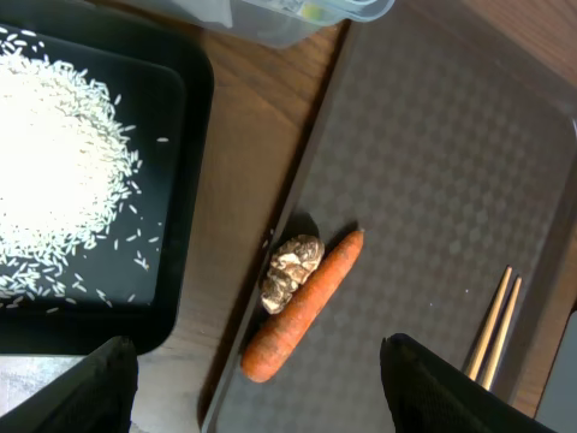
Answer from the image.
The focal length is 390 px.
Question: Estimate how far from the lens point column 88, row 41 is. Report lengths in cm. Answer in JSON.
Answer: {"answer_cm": 22.1}

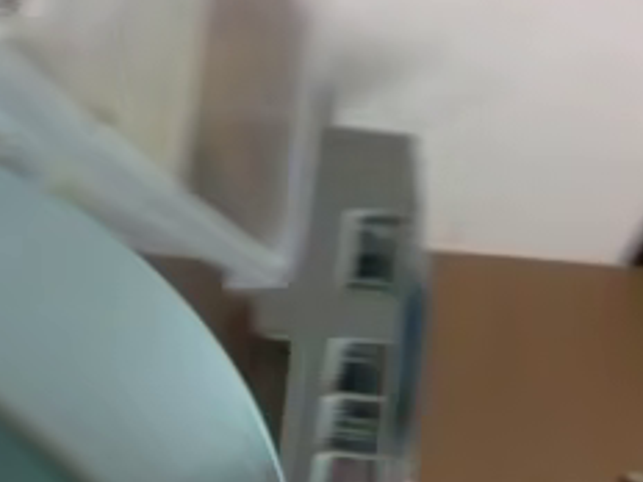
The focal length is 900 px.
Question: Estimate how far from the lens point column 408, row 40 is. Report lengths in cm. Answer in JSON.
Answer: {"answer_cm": 74.3}

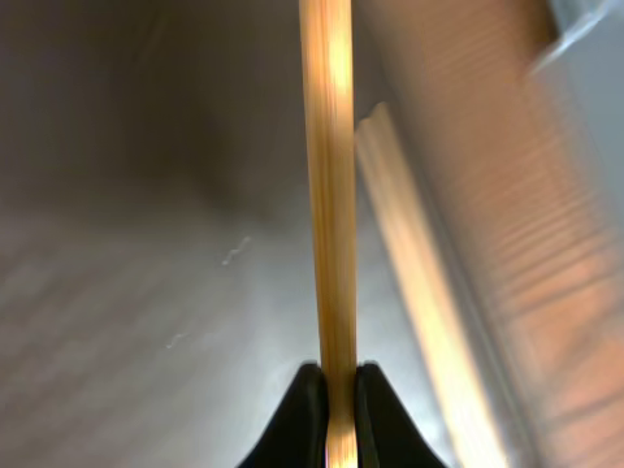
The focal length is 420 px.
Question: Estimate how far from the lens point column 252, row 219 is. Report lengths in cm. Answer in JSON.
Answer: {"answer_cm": 17.9}

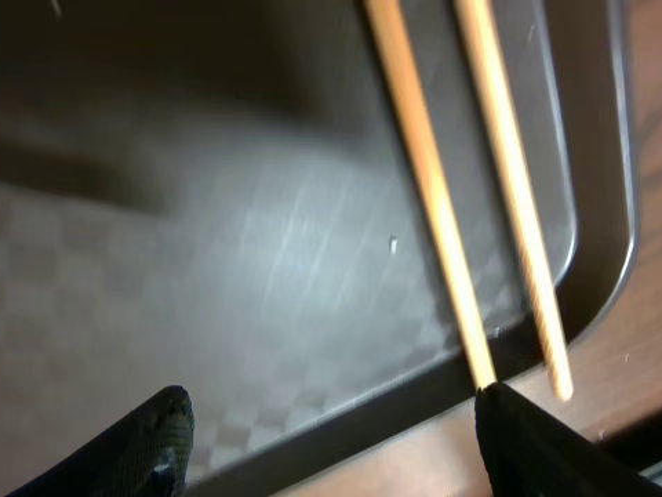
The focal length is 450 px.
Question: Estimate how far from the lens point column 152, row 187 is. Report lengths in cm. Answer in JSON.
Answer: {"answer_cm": 12.6}

